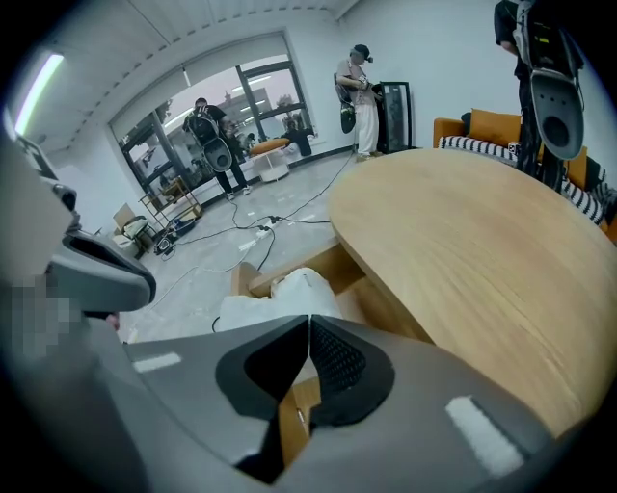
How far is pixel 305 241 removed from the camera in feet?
2.780

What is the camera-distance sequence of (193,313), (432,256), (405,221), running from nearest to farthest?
(432,256) < (405,221) < (193,313)

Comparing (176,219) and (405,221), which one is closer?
(405,221)

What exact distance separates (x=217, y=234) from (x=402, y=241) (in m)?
1.516

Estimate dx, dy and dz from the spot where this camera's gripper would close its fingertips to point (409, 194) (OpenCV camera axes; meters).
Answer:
(0.122, -0.112, 0.041)

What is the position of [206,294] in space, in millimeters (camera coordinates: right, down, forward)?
(-631, 296, 742)

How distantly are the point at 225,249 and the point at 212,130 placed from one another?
161.3 centimetres

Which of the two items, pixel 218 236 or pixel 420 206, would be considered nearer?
pixel 420 206

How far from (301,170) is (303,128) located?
998 mm

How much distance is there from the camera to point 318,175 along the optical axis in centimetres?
169.5

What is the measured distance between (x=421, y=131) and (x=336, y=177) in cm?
146.6

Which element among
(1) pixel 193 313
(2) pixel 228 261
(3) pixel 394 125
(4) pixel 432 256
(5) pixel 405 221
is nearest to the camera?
(4) pixel 432 256

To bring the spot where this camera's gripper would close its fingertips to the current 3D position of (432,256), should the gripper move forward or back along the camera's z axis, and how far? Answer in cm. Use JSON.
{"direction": "back", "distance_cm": 2.2}

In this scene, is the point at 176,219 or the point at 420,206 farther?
the point at 176,219

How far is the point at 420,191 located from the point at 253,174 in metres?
2.622

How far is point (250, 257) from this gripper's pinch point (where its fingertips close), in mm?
854

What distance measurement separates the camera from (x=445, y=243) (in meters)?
0.088

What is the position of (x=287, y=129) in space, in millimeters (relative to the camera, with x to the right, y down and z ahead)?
(-424, -2062, 2174)

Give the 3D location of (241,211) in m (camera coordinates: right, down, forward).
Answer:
(-0.771, -0.372, 1.489)

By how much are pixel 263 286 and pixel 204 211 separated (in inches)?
101.20

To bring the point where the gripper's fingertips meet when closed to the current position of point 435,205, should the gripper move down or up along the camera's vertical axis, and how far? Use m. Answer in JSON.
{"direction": "up", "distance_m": 0.094}

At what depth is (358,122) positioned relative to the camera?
1460 mm

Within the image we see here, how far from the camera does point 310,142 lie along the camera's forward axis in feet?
7.375

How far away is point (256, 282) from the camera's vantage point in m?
0.187

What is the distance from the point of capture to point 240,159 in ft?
7.217

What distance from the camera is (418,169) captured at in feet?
0.634

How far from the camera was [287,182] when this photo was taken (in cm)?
178.5
